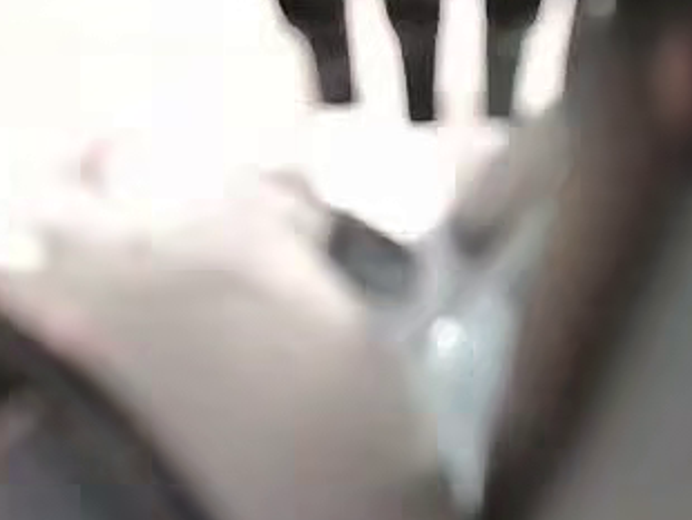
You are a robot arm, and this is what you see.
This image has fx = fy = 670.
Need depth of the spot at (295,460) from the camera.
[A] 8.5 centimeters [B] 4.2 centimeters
[A] 8.5 centimeters
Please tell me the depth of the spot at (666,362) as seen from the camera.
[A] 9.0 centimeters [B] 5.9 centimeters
[B] 5.9 centimeters
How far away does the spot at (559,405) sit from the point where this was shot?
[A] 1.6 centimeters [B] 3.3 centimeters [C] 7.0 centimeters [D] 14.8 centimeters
[C] 7.0 centimeters
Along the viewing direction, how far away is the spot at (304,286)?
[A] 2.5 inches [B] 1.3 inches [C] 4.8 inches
[C] 4.8 inches
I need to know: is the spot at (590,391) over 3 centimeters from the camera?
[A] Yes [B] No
[A] Yes
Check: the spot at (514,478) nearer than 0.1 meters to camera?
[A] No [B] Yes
[B] Yes
